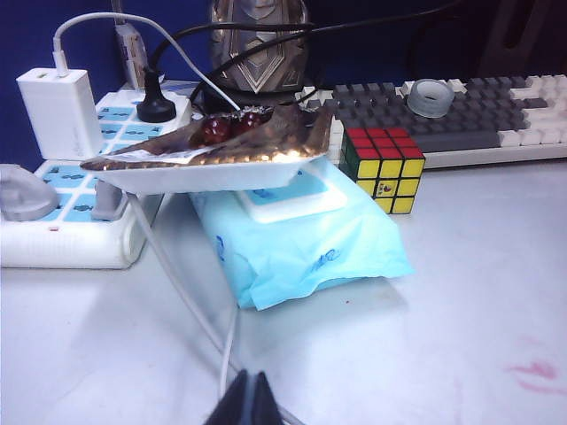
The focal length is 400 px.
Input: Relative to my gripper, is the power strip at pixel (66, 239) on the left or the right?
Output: Left
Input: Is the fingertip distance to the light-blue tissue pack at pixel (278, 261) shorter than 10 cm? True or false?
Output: False
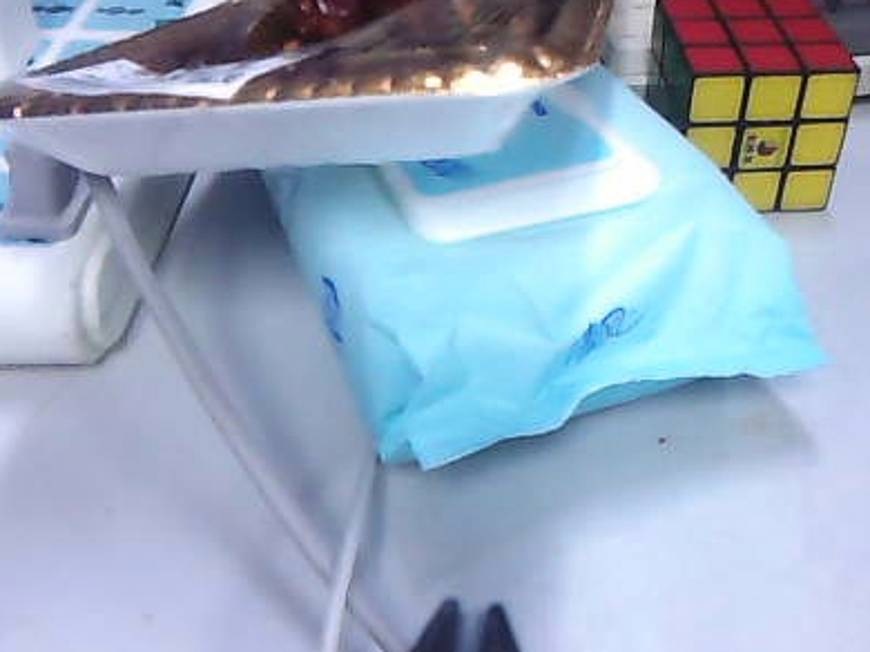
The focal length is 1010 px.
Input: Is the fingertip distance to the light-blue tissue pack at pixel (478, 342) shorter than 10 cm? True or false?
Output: False
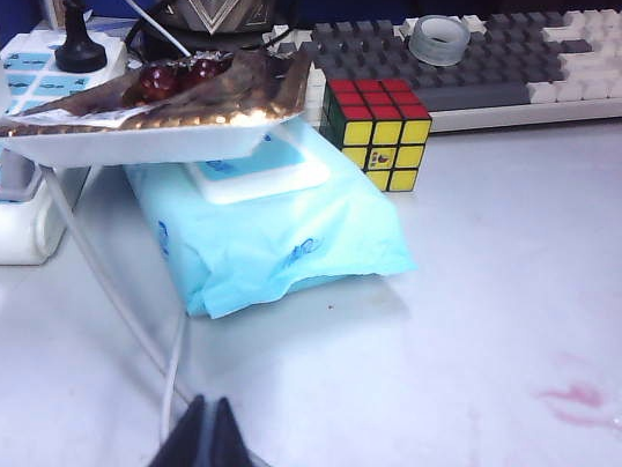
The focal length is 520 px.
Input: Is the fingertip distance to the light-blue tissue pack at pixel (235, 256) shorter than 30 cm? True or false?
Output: True
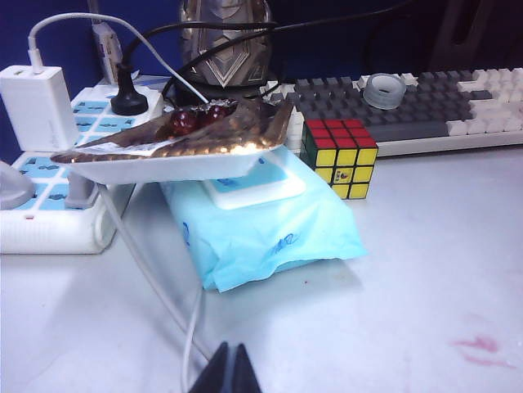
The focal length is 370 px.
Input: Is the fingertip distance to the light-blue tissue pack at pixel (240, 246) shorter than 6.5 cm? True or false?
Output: False
